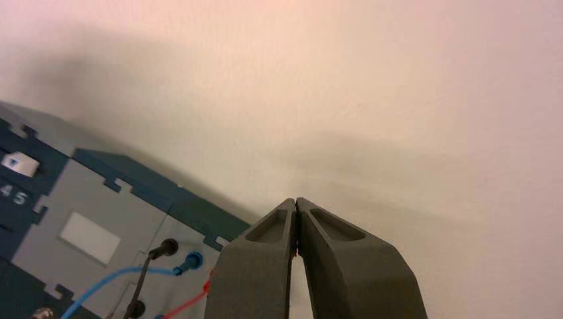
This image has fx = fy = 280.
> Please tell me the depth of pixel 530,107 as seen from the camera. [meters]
About 0.299 meters
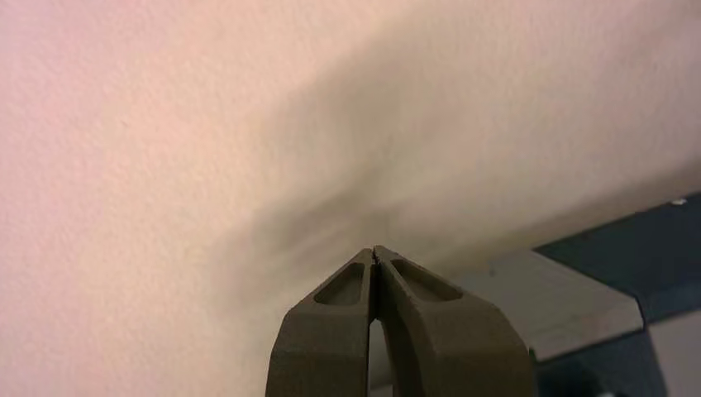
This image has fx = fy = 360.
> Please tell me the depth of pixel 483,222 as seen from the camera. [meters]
About 0.200 meters
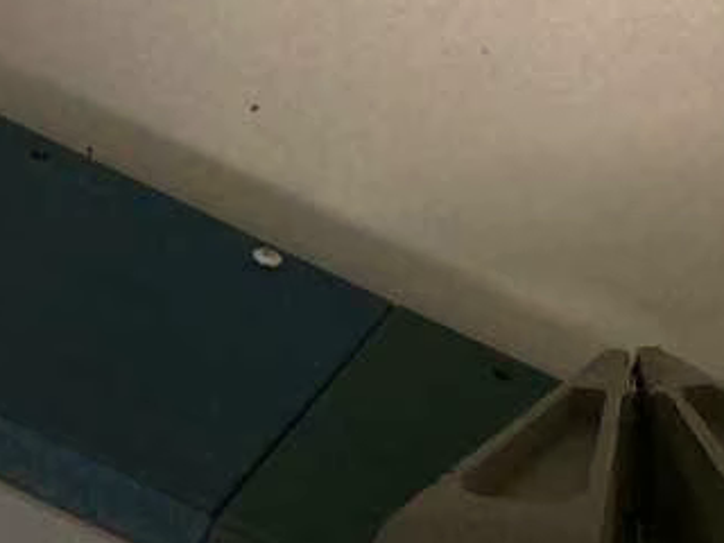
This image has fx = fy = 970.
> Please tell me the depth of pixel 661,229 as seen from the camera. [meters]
About 0.178 meters
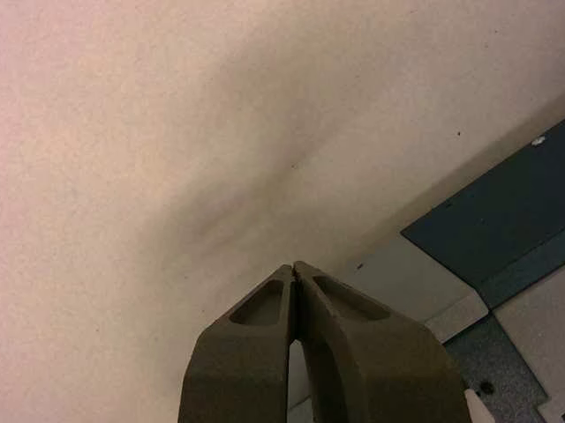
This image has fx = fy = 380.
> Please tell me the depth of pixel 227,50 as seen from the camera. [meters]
About 0.179 meters
